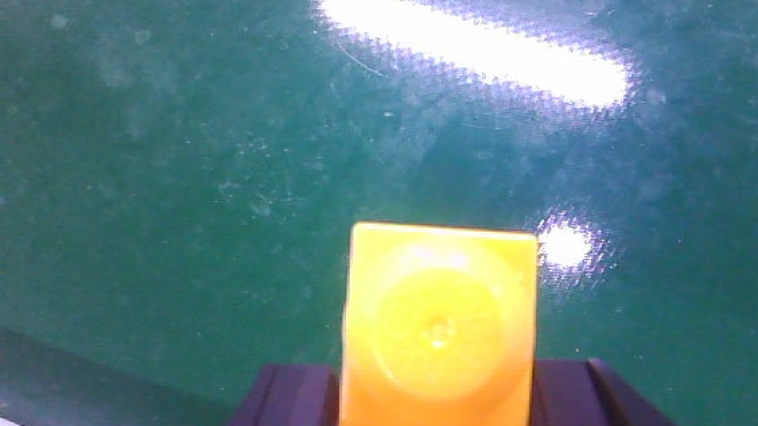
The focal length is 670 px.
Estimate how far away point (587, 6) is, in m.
0.341
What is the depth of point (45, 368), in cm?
26.6
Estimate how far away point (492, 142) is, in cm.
31.3
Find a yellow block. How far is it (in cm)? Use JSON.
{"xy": [440, 297], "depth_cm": 9.8}
